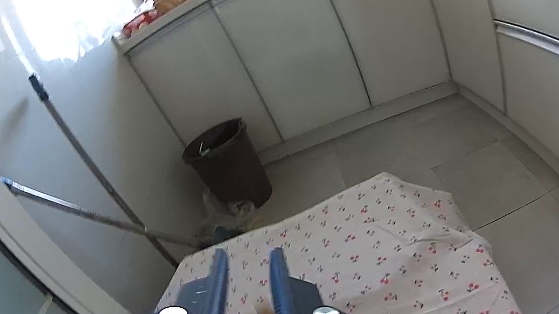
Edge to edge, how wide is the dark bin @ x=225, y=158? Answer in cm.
21.5 cm
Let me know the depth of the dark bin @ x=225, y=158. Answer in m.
0.980 m
